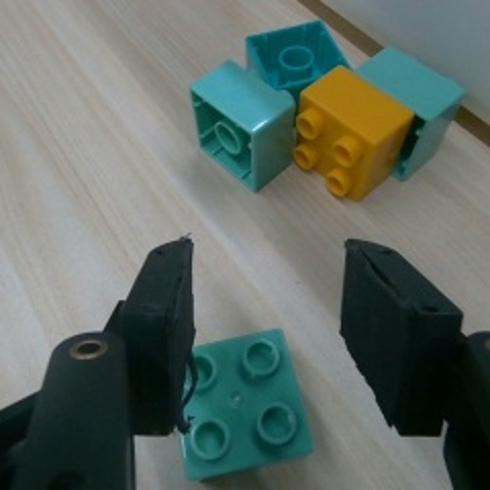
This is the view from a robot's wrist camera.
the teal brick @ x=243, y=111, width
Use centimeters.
To fit around the teal brick @ x=243, y=111, the fingers should spread 4.3cm.
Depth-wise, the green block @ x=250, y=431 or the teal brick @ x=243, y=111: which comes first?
Of the teal brick @ x=243, y=111 and the green block @ x=250, y=431, the one nearer the lens is the green block.
